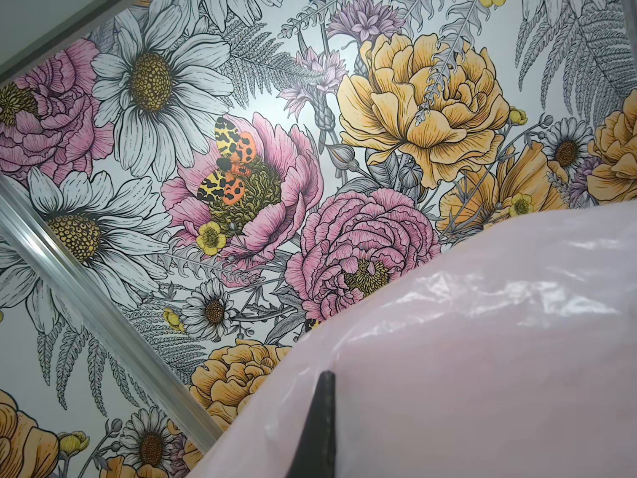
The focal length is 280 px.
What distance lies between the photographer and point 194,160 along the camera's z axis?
0.560m

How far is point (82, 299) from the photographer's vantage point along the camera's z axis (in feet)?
1.908

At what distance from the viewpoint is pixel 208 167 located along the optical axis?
564 millimetres

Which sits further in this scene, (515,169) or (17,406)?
(515,169)

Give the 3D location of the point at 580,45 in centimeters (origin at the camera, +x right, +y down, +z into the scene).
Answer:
(53.7, -37.0, 53.1)

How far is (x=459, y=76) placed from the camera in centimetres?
53.9

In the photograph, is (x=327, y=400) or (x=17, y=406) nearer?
(x=327, y=400)

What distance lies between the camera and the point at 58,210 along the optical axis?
1.859 feet

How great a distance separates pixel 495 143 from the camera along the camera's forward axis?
1.881 ft

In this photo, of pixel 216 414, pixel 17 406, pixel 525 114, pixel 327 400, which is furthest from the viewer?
pixel 216 414

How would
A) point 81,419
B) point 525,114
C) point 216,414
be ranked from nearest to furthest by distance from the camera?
1. point 81,419
2. point 525,114
3. point 216,414

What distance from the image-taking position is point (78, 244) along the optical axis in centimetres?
58.5

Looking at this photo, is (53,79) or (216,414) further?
(216,414)

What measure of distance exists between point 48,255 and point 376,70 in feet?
2.288

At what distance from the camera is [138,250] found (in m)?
0.595

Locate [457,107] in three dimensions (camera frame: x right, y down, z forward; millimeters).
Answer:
(285, -253, 553)

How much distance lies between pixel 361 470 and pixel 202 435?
2.520 feet

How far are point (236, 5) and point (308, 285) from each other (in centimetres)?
51.6

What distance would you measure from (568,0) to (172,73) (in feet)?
2.535

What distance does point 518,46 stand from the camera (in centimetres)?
52.8

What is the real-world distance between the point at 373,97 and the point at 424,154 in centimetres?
15.2

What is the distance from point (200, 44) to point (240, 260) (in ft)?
1.268

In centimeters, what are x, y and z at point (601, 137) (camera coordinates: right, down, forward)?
(62.9, -21.1, 57.9)
